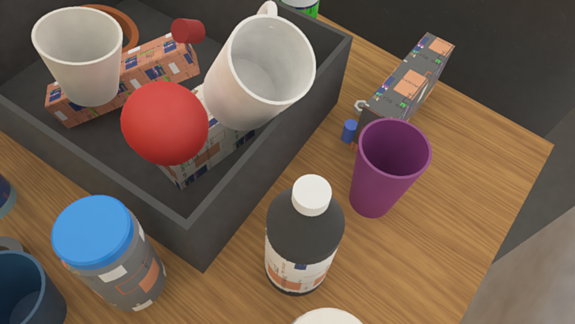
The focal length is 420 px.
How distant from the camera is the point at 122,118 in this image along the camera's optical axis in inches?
15.27

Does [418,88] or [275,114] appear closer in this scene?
[275,114]

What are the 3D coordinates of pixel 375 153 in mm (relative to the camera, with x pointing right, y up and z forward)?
(102, 10, 484)

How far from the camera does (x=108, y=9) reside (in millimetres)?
581

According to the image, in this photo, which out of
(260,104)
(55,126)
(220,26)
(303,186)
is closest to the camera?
(303,186)

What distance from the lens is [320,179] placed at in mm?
329

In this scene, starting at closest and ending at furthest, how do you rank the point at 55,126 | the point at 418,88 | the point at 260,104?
the point at 260,104 → the point at 418,88 → the point at 55,126

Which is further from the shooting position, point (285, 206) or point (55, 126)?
point (55, 126)

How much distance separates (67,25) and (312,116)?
0.29 meters

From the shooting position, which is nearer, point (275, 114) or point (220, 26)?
point (275, 114)

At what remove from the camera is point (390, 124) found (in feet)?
1.47

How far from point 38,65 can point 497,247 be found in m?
0.66

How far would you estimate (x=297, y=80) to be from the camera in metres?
0.44

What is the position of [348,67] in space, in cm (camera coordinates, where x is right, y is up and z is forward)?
(9.2, 14.3, 63.9)

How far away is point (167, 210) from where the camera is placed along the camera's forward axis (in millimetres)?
366

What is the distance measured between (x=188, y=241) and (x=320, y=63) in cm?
29.6

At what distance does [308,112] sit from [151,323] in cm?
28.6

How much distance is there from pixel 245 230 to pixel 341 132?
19.0 cm

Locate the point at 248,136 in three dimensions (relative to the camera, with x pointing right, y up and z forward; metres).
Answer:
(-0.051, 0.033, 0.546)

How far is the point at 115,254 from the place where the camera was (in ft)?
1.06

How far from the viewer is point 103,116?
560 mm

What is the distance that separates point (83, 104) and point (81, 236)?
200 millimetres

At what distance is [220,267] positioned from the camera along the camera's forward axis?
46.3cm
